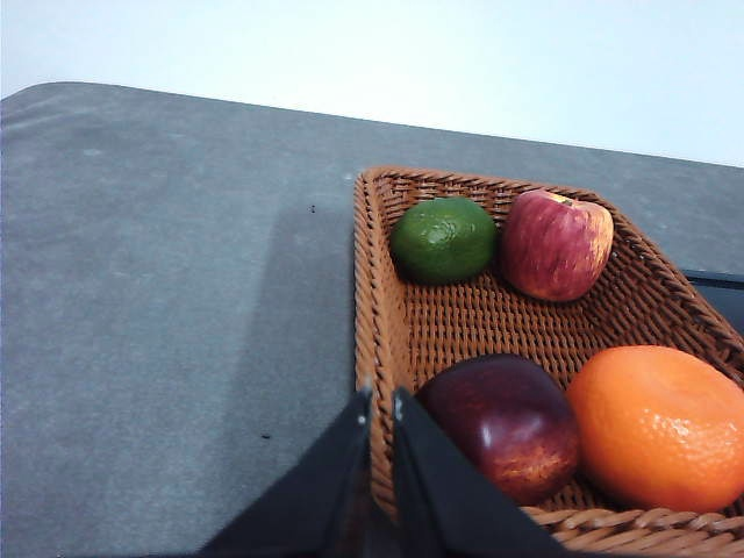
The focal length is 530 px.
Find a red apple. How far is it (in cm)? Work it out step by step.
Position in the image: (556, 238)
Edge pixels: (502, 234), (605, 261)
Apparent size = √((605 - 502)² + (261 - 234)²) = 106 px
Real size ≈ 6.7 cm
Distance = focal length × real size / apparent size = 530 × 6.7 / 106 = 33.5 cm
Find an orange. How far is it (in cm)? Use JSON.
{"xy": [659, 415], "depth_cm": 20.8}
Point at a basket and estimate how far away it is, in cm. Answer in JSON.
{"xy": [414, 328], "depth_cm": 32.2}
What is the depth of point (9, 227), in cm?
37.1
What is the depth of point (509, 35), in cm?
66.3
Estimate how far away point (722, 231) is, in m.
0.56
